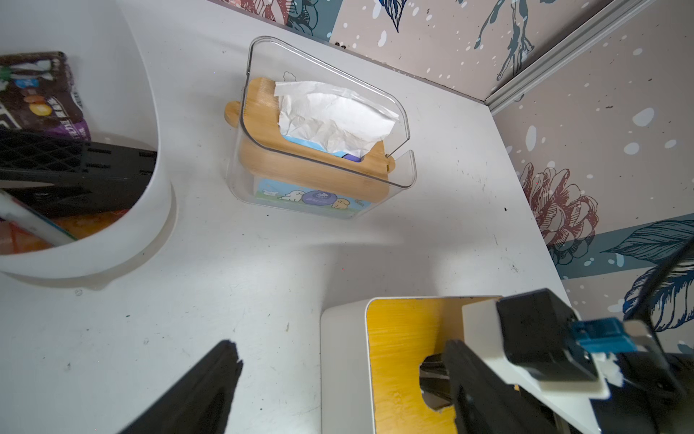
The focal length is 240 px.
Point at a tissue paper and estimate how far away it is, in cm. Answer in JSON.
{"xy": [326, 115], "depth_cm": 23.7}
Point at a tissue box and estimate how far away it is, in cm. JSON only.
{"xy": [275, 166], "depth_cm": 21.5}
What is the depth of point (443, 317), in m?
0.23
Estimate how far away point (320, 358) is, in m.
0.26
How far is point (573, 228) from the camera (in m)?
0.62
